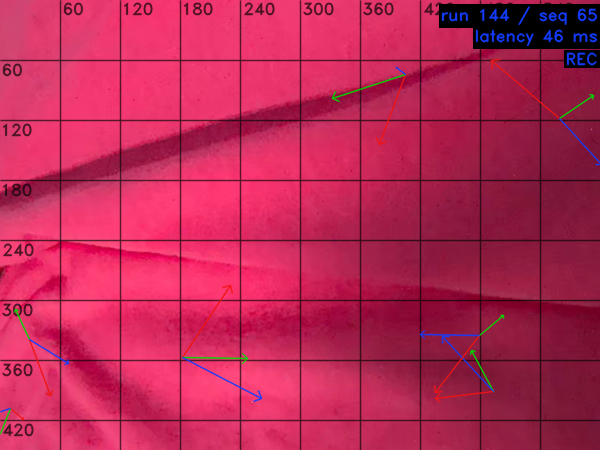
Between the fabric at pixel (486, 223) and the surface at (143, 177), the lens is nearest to the fabric at pixel (486, 223).
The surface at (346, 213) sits 12.9 cm from the camera.
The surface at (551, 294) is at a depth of 9.8 cm.
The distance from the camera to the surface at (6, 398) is 25.1 cm.
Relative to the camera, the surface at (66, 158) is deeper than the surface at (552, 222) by 11.2 cm.
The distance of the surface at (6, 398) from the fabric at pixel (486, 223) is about 22.4 cm.
